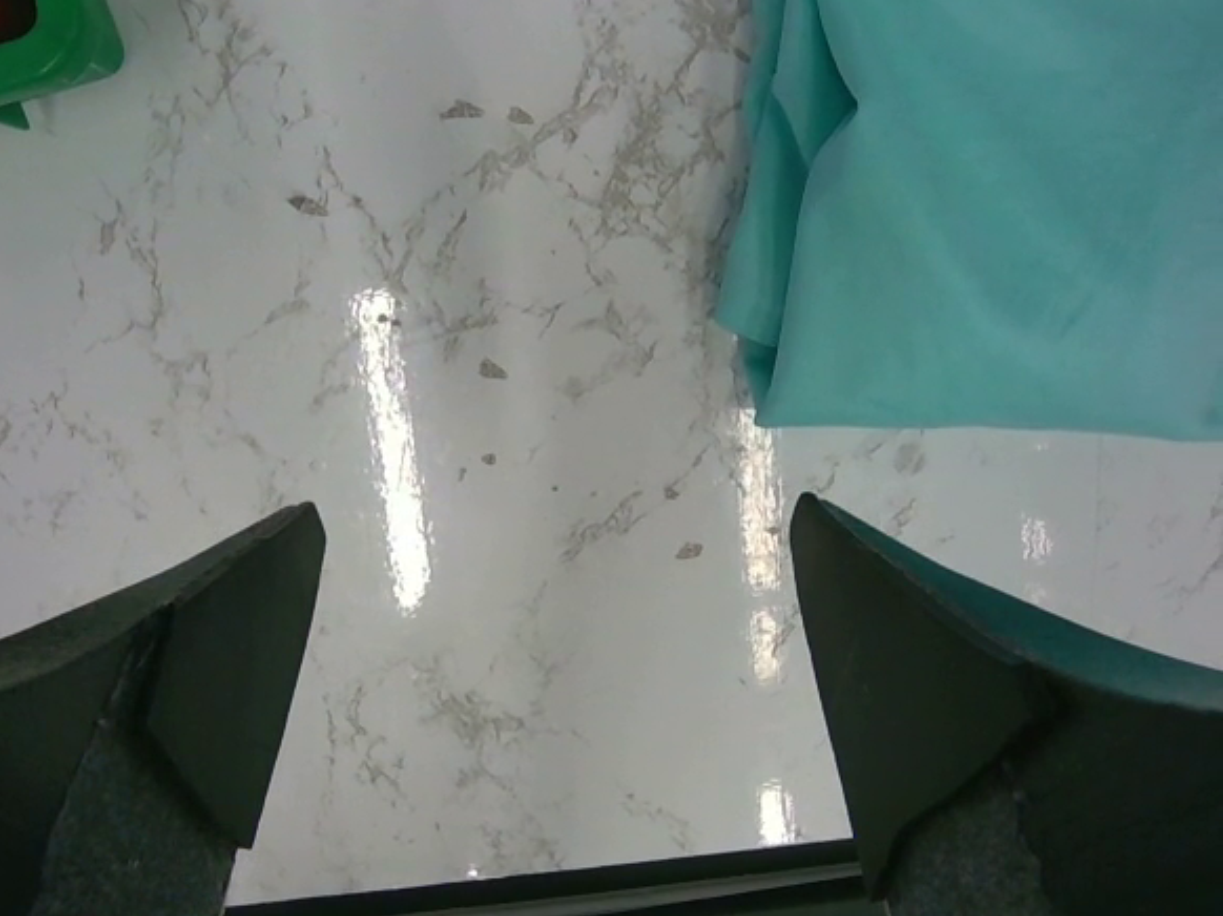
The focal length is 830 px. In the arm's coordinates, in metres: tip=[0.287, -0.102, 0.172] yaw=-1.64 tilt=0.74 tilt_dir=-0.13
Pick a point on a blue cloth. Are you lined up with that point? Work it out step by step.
Blue cloth: pixel (978, 240)
Going straight down, the gripper lands at: (534, 410)
Error right in the picture ≈ 0.141 m
Error up in the picture ≈ 0.059 m
Picture right, in the arm's axes = (cos(yaw), sin(yaw)) = (cos(-1.64), sin(-1.64)) = (-0.069, -0.998)
Picture up, in the arm's axes = (-sin(yaw), cos(yaw)) = (0.998, -0.069)
Move = error right × picture right + error up × picture up = 0.141 × (-0.069, -0.998) + 0.059 × (0.998, -0.069) = (0.049, -0.145) m
Target = tip + move = (0.287, -0.102) + (0.049, -0.145) = (0.336, -0.247) m
Length of the move = √(0.049² + (-0.145)²) = 0.153 m
Lined up (within 0.02 m)? 0.153 ≥ 0.02, so no
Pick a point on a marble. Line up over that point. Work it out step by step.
Marble: pixel (370, 251)
Going straight down, the gripper lands at: (534, 410)
Error right in the picture ≈ -0.058 m
Error up in the picture ≈ 0.059 m
Picture right, in the arm's axes = (cos(yaw), sin(yaw)) = (cos(-1.64), sin(-1.64)) = (-0.069, -0.998)
Picture up, in the arm's axes = (-sin(yaw), cos(yaw)) = (0.998, -0.069)
Move = error right × picture right + error up × picture up = -0.058 × (-0.069, -0.998) + 0.059 × (0.998, -0.069) = (0.063, 0.054) m
Target = tip + move = (0.287, -0.102) + (0.063, 0.054) = (0.350, -0.048) m
Length of the move = √(0.063² + 0.054²) = 0.083 m
Lined up already (within 0.02 m)? 0.083 ≥ 0.02, so no
